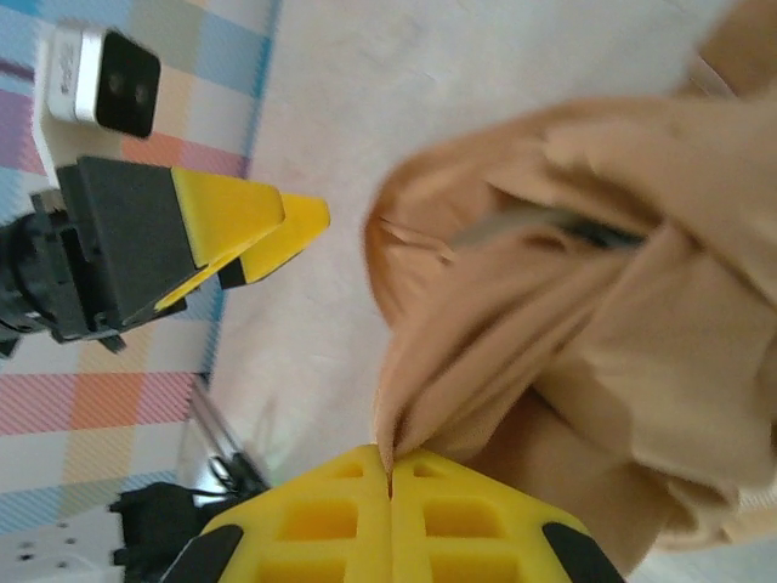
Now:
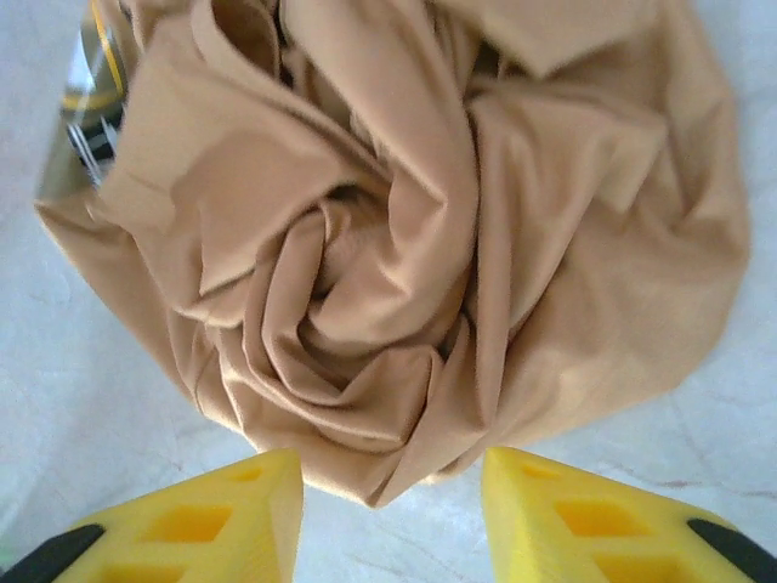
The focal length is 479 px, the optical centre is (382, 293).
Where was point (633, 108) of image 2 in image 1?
out of view
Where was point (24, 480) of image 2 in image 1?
[294, 432]
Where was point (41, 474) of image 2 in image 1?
[306, 430]
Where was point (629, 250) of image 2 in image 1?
out of view
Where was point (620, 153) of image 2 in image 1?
out of view
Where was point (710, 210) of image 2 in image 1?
out of view
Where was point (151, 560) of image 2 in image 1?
on the gripper
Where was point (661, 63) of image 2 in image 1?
out of view
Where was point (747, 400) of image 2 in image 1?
out of view
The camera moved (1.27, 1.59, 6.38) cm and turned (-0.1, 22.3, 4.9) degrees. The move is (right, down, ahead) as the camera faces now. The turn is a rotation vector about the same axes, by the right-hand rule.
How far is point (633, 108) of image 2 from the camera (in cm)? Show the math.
Same point in image 1: out of view, so can't triangulate
Depth by eye ≈ 14.8 cm
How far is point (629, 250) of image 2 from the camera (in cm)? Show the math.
Same point in image 1: out of view, so can't triangulate
Depth by eye ≈ 15.2 cm
